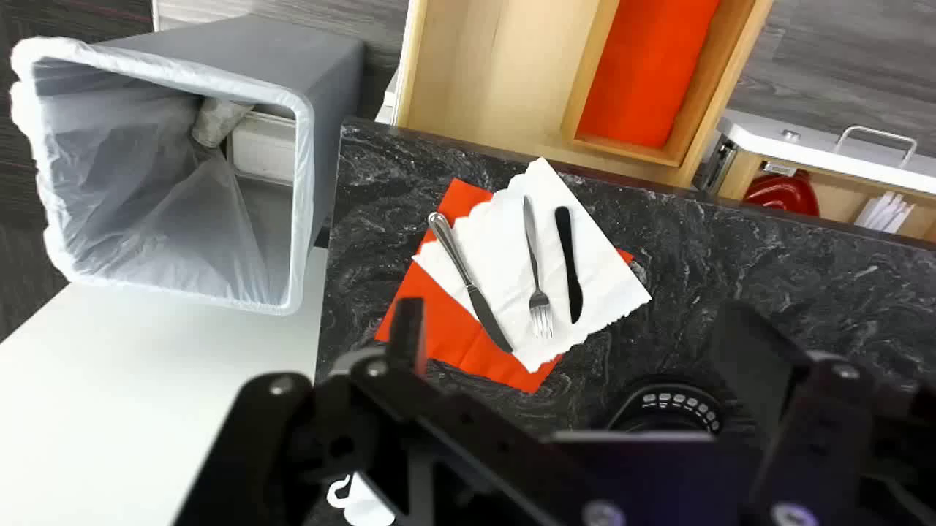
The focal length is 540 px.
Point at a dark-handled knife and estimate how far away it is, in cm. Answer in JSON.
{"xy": [564, 220], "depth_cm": 62.8}
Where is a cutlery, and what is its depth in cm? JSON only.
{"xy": [541, 311], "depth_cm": 69.4}
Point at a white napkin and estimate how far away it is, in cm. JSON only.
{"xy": [488, 231], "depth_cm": 63.3}
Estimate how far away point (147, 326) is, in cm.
106.5
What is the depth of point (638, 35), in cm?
65.8
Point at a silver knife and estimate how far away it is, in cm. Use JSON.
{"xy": [440, 229], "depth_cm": 62.8}
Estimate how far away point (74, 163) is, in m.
0.758
